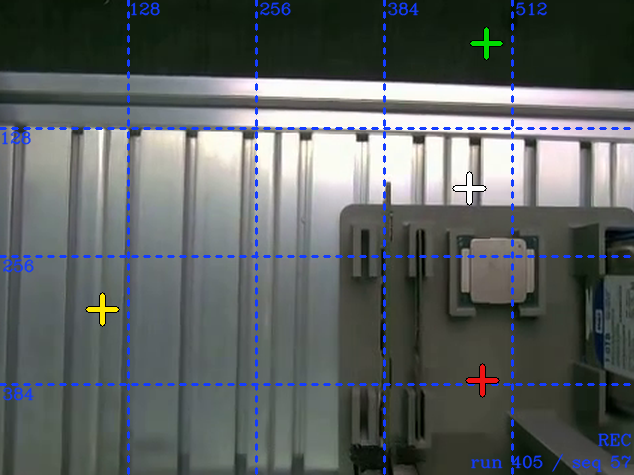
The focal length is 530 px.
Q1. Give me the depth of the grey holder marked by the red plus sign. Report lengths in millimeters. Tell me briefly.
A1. 348 mm from the camera.

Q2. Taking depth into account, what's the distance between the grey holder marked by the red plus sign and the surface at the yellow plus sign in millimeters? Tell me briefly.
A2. Looks like 266 mm.

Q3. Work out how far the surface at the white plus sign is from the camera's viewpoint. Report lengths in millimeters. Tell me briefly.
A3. It's roughly 369 mm from the lens.

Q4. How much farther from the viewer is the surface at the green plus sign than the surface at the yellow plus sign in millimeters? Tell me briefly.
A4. It's 874 mm deeper.

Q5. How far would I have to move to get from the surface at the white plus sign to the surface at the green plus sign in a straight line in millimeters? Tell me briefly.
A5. About 1023 mm, straight-line.

